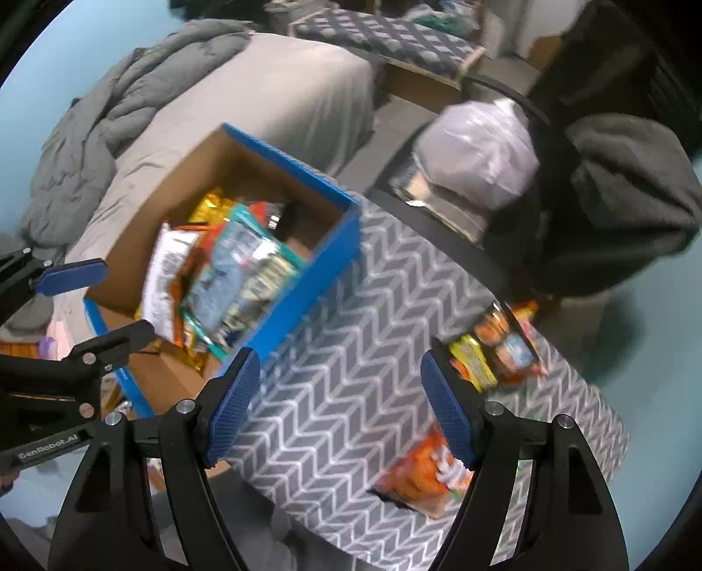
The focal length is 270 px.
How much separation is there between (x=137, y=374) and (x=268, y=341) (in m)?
0.18

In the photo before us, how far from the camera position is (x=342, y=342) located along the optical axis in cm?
30.7

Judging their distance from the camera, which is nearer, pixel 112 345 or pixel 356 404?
pixel 112 345

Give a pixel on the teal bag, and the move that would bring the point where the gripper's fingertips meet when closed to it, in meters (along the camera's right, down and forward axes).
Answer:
(237, 281), offset (-0.098, -0.039, 0.121)

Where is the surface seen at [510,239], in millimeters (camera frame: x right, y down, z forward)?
(399, -103, 536)

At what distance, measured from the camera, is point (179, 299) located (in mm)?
284

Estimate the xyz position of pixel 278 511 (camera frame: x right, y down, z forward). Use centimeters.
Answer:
(-7.8, 29.6, 25.5)

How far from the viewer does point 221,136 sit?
0.948 feet

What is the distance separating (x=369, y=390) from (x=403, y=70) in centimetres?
148.6

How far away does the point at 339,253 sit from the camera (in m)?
0.27

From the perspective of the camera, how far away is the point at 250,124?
0.74 m

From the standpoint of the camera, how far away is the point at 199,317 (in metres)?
0.27

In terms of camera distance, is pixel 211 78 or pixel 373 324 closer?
pixel 373 324

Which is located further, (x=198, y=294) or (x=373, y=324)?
(x=373, y=324)

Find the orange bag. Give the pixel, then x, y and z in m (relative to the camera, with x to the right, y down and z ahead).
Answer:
(426, 479), at (0.085, 0.189, 0.203)

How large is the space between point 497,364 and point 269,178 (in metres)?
0.34

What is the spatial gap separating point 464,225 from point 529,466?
46.4 centimetres

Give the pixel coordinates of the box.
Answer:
(307, 281)

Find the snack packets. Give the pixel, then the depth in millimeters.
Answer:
(496,352), 231 millimeters

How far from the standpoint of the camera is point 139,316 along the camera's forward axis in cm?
29.3

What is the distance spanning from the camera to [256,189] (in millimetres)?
360
